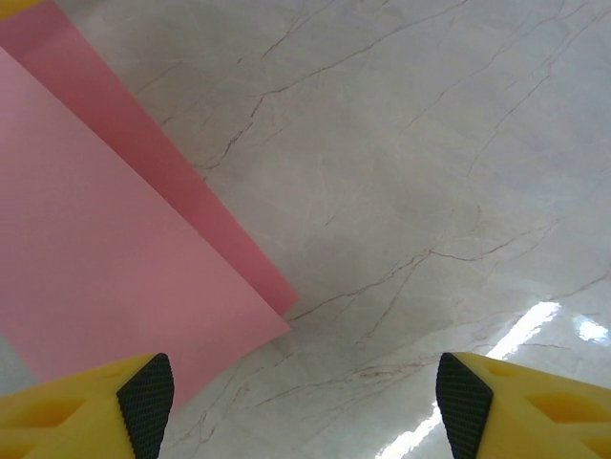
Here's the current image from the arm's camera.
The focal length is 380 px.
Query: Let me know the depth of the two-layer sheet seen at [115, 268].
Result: About 14.2 centimeters.
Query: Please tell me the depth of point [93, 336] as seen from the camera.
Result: About 14.0 centimeters.
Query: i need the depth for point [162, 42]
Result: About 15.0 centimeters.
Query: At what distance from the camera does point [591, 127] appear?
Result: About 13.8 centimeters.
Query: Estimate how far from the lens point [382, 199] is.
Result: About 13.9 centimeters.
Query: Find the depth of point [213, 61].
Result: About 14.8 centimeters.
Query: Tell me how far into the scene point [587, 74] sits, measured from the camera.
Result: About 13.9 centimeters.
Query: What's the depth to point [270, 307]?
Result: About 13.8 centimeters.
